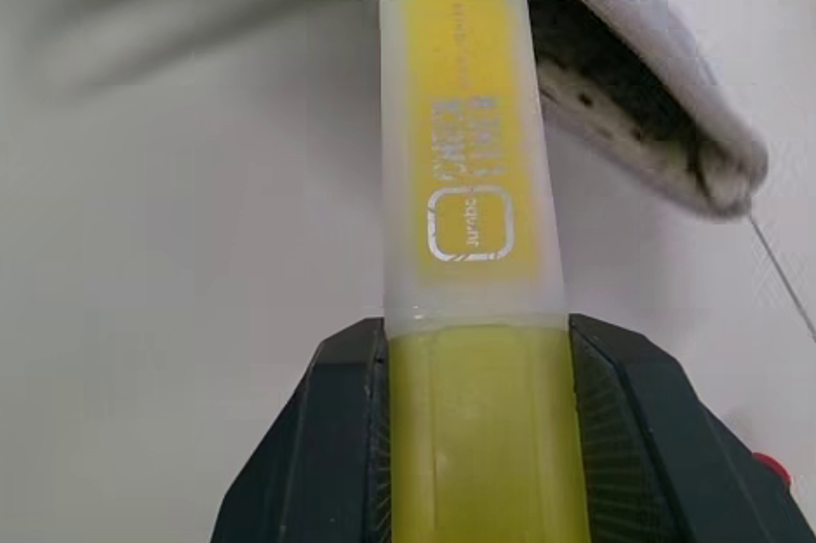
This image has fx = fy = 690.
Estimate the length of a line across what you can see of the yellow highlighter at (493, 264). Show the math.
Physical size: about 2.3 cm
Edges: (387, 268), (560, 263)
Size in pixels = sqrt((560 - 387)^2 + (268 - 263)^2) = 173 px
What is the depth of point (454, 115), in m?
0.103
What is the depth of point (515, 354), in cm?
8.7
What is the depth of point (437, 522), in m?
0.081
